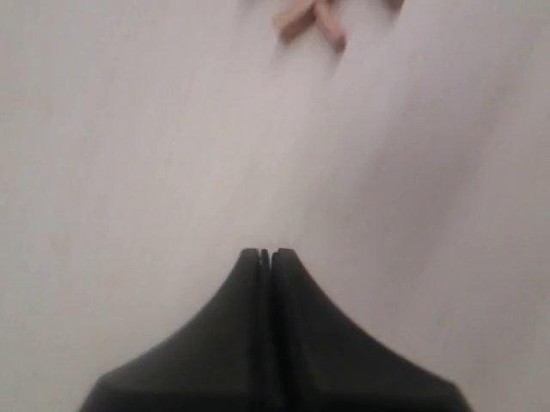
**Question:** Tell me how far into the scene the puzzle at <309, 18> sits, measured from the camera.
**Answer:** I'd estimate 208 mm.

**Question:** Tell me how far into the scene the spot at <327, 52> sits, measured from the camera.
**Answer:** I'd estimate 208 mm.

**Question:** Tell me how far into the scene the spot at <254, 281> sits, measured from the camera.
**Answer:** I'd estimate 94 mm.

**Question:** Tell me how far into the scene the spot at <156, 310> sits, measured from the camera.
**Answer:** I'd estimate 248 mm.

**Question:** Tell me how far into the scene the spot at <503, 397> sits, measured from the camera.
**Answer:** I'd estimate 212 mm.

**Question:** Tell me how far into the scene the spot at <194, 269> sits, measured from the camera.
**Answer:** I'd estimate 239 mm.

